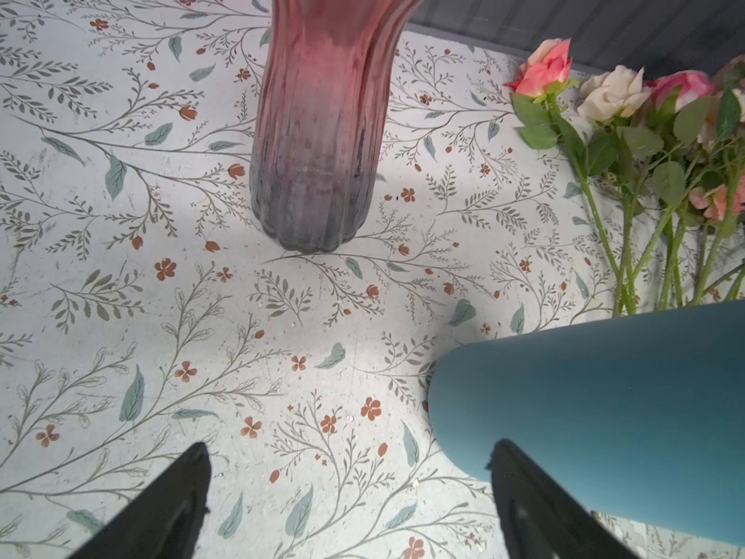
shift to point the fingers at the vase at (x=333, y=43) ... Left by 0.7 cm, up by 11.1 cm.
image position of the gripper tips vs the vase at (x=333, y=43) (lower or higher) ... Lower.
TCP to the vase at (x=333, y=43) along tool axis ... 9.2 cm.
